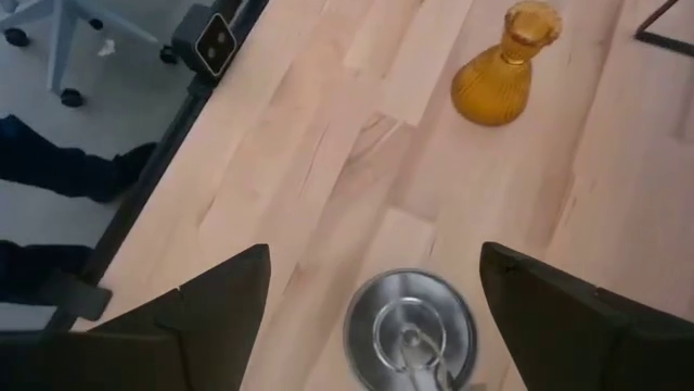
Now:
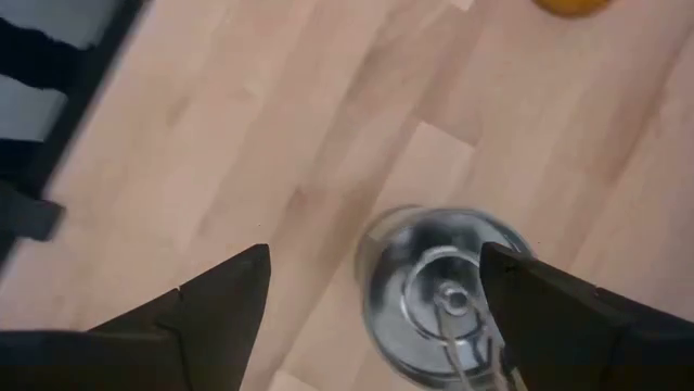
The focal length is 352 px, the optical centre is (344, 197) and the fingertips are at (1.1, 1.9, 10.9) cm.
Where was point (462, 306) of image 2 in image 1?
[418, 340]
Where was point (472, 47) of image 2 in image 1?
[423, 151]
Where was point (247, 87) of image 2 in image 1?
[256, 188]
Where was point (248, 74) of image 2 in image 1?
[257, 179]
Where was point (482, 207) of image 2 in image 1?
[443, 271]
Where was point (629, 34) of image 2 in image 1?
[537, 134]
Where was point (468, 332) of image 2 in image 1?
[426, 363]
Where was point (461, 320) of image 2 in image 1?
[419, 352]
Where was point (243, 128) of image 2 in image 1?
[253, 221]
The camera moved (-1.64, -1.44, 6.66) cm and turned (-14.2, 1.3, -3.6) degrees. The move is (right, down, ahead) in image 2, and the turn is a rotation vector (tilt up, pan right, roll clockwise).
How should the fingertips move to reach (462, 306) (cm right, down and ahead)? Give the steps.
In image 1: (418, 340)
Lens distortion: small
Without the rotation = (418, 340) rotated by (14.2, -1.3, 3.6) degrees = (399, 249)
Disparity in x = 399 − 462 = -63 px
Pixels from centre = 399 − 344 = 55 px
Depth = (focal length × move right − pixels from centre × move ahead) ÷ disparity = (352 × (-1.64) − 55 × 6.66) ÷ (-63) = (-577.28 − 366.3) ÷ (-63) = -943.58 ÷ (-63) = 15.0 cm
Right of the camera = (x − centre x) × depth ÷ focal length = (462 − 344) × 15.0 ÷ 352 = 5.0 cm
Down from the camera = (y − centre y) × depth ÷ focal length = (306 − 197) × 15.0 ÷ 352 = 4.6 cm
From the fingertips = (right, down, depth) − fingertips = (5.0, 4.6, 15.0) − (1.1, 1.9, 10.9) = (3.9, 2.7, 4.1) cm
Between the fingers? no
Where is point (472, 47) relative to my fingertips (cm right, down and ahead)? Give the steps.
In image 1: (423, 151)
Lens distortion: small
Without the rotation = (423, 151) rotated by (14.2, -1.3, 3.6) degrees = (425, 63)
Disparity in x = 425 − 472 = -47 px
Pixels from centre = 425 − 344 = 81 px
Depth = (focal length × move right − pixels from centre × move ahead) ÷ disparity = (352 × (-1.64) − 81 × 6.66) ÷ (-47) = (-577.28 − 539.46) ÷ (-47) = -1116.74 ÷ (-47) = 23.8 cm
Right of the camera = (x − centre x) × depth ÷ focal length = (472 − 344) × 23.8 ÷ 352 = 8.7 cm
Down from the camera = (y − centre y) × depth ÷ focal length = (47 − 197) × 23.8 ÷ 352 = -10.1 cm
From the fingertips = (right, down, depth) − fingertips = (8.7, -10.1, 23.8) − (1.1, 1.9, 10.9) = (7.6, -12.0, 12.9) cm
Between the fingers? no
